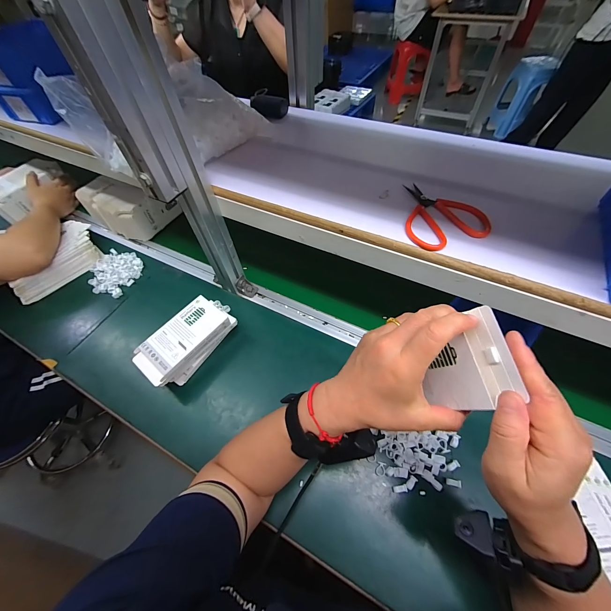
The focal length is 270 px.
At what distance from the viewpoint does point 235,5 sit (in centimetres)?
88.3

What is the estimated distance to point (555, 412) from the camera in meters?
0.182

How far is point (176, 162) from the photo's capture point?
0.351m

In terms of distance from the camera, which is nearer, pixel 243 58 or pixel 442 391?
pixel 442 391

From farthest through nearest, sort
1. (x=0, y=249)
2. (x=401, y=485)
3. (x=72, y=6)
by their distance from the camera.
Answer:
(x=0, y=249)
(x=401, y=485)
(x=72, y=6)

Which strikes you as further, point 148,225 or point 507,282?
point 148,225

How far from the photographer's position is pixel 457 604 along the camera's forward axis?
320mm

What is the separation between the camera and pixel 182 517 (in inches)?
9.88

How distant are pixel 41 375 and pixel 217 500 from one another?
71.7 centimetres

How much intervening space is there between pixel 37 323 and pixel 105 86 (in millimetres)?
534

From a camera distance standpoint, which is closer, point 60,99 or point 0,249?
point 60,99

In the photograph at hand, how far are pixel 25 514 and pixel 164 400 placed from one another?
1028mm

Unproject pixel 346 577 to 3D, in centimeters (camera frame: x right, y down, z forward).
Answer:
(5.1, 33.6, 33.6)

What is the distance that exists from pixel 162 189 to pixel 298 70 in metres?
0.382

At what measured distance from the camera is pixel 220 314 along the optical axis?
0.472m

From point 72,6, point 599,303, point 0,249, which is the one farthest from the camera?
point 0,249

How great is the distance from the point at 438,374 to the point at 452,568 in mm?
286

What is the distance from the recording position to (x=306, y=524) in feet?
1.203

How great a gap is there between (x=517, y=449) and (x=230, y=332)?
45.8cm

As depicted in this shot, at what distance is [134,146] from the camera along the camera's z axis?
0.996ft

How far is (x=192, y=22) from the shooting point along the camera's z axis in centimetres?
94.6

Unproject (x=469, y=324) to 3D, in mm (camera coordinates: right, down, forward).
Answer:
(127, 14, 210)

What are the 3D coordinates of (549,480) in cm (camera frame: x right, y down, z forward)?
(16.1, 11.5, 18.0)
